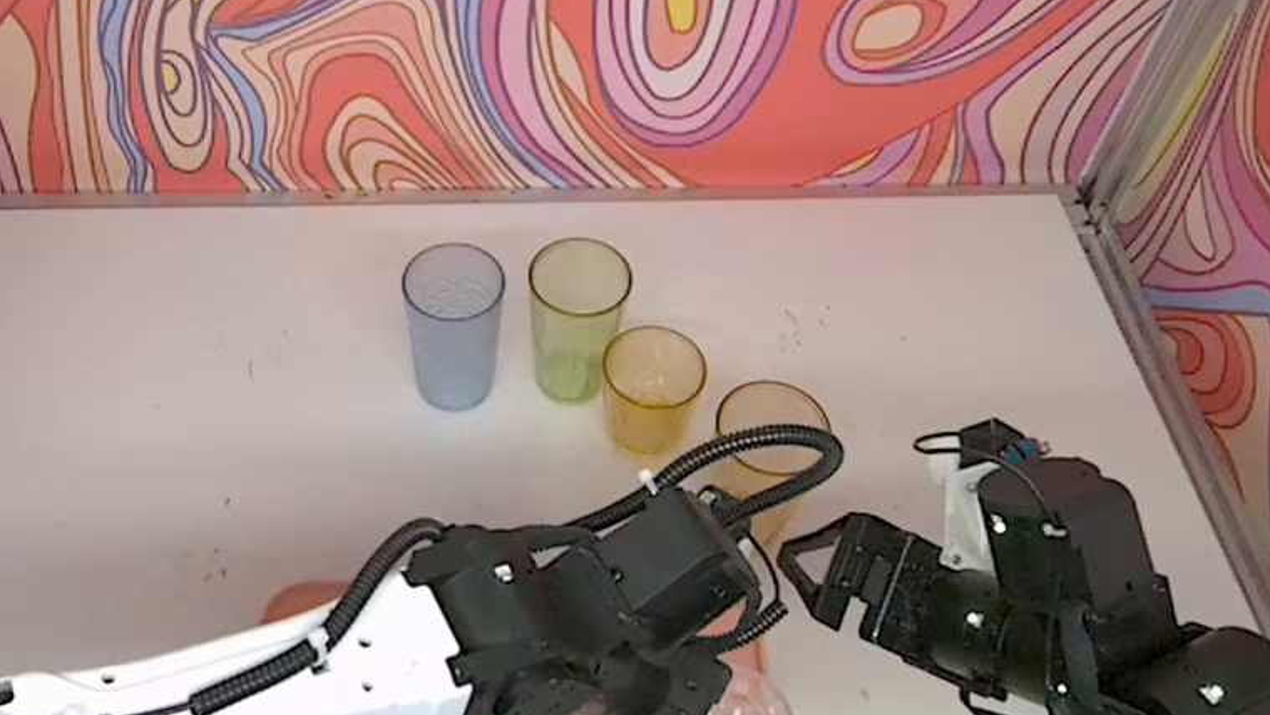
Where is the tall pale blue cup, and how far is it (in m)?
(452, 290), 1.043 m
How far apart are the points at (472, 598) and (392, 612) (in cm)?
3.7
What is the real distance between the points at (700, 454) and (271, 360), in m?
0.601
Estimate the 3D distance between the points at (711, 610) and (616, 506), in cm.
6.5
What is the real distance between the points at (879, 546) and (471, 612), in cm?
28.9
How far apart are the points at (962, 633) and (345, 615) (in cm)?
35.3
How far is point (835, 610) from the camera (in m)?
0.693
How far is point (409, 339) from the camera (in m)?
1.024
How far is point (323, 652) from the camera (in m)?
0.477
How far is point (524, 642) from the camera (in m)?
0.513
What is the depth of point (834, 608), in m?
0.692
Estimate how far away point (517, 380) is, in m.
1.104
